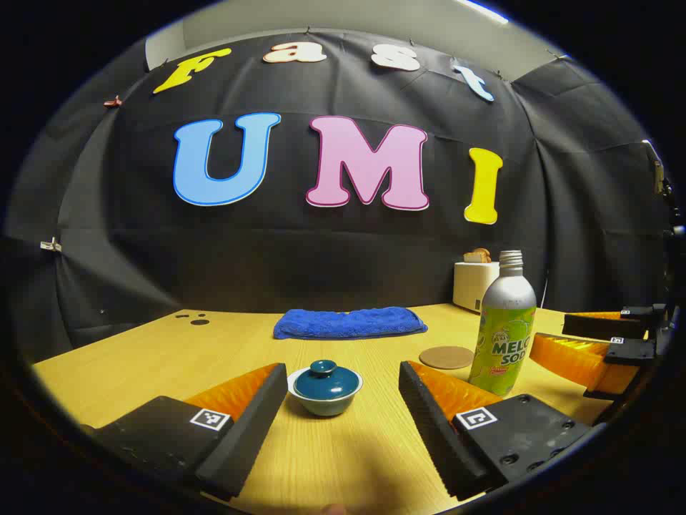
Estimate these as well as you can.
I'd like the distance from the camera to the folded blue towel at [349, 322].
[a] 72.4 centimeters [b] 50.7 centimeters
b
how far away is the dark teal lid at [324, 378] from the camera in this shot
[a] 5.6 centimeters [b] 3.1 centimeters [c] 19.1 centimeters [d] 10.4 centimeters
c
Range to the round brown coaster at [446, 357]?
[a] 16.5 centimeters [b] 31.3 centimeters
b
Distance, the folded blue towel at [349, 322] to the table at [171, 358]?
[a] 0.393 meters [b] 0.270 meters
a
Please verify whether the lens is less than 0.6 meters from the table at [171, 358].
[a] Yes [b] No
a
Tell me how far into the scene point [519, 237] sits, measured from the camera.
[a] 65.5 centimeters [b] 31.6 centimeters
a
